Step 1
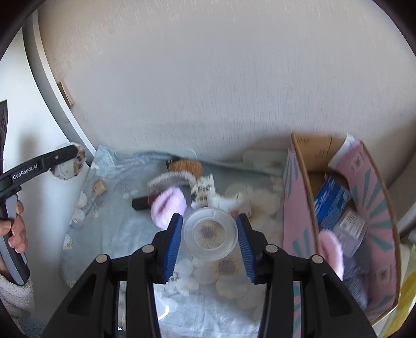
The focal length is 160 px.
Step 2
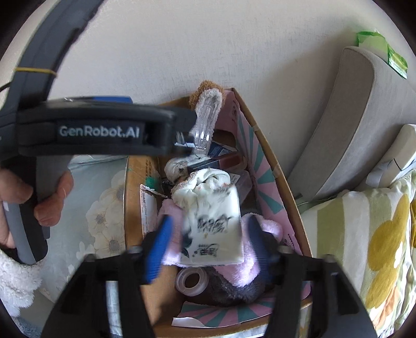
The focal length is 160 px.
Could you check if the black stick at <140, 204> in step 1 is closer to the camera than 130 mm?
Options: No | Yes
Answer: No
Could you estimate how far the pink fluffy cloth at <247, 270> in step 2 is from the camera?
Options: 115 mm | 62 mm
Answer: 115 mm
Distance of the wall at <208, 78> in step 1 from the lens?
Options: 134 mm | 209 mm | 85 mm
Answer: 209 mm
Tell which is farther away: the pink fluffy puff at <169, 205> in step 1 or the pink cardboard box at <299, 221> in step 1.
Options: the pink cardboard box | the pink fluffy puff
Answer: the pink fluffy puff
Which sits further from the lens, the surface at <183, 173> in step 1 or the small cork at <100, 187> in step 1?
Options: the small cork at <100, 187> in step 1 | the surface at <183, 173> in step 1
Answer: the small cork at <100, 187> in step 1
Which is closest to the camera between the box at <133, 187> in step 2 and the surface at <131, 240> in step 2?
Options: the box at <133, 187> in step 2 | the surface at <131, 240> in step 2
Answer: the surface at <131, 240> in step 2
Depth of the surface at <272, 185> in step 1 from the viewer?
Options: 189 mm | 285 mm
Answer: 285 mm
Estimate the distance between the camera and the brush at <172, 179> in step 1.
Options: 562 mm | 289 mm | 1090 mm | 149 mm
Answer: 289 mm
